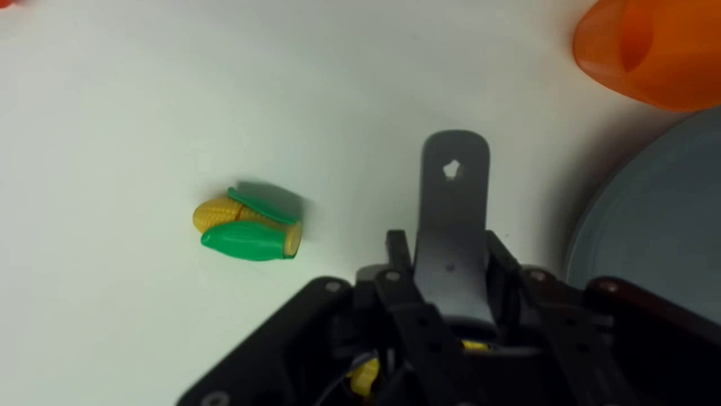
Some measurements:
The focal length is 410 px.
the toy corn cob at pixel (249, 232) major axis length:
3in.
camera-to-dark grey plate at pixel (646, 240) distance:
12in.
